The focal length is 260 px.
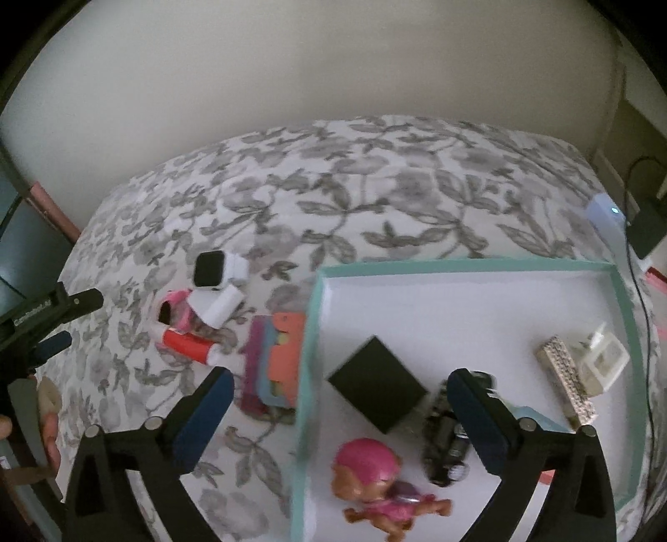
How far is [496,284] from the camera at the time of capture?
0.595ft

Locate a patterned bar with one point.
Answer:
(567, 375)

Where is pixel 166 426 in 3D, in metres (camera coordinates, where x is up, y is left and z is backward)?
(-0.043, 0.056, -0.061)

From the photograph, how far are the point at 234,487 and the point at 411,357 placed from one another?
17.3 centimetres

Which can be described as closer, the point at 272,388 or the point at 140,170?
the point at 272,388

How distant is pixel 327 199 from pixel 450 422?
233 millimetres

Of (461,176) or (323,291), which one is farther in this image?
(461,176)

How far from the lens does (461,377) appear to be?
0.092 meters

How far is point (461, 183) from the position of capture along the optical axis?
233 millimetres

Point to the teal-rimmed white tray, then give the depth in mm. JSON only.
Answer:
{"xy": [317, 334], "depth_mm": 175}

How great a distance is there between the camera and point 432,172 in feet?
0.804

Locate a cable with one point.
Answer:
(627, 239)

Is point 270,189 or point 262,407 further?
point 270,189

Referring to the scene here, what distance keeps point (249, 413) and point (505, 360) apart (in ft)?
0.649

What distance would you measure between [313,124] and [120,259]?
406mm

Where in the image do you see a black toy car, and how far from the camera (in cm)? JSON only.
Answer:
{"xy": [444, 442], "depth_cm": 11.0}

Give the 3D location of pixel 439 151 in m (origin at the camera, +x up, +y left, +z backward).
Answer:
(0.181, -0.130, -0.274)

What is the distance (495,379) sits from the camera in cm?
15.0

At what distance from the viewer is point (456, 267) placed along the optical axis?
0.572ft

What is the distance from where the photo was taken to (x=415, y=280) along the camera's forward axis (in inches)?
7.55

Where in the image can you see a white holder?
[603, 359]

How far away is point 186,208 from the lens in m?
0.325

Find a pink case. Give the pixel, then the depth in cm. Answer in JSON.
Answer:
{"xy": [173, 313], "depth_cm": 23.6}
